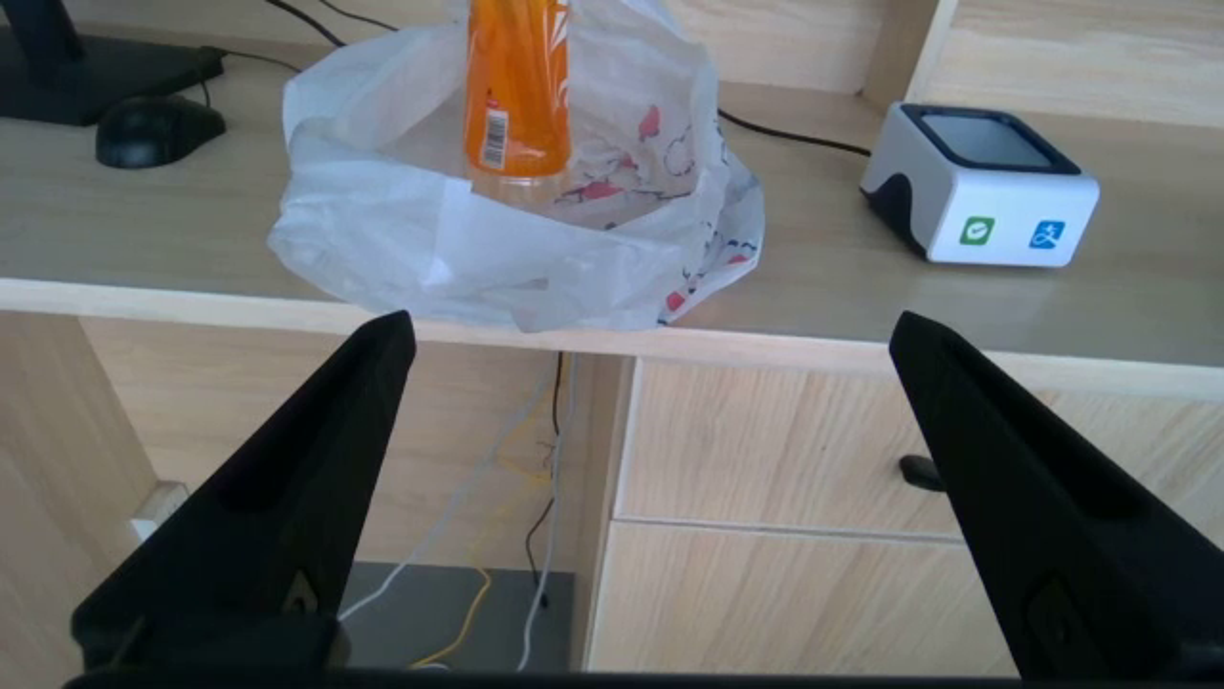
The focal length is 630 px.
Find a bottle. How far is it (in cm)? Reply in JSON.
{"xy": [517, 121], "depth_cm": 37.3}
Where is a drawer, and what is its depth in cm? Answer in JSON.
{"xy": [723, 601], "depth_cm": 44.4}
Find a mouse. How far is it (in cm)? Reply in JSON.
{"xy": [155, 127], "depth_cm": 40.3}
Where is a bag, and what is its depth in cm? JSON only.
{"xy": [379, 92], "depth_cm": 32.9}
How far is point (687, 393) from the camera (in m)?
0.334
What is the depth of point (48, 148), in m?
0.411
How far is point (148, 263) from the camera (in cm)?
31.3
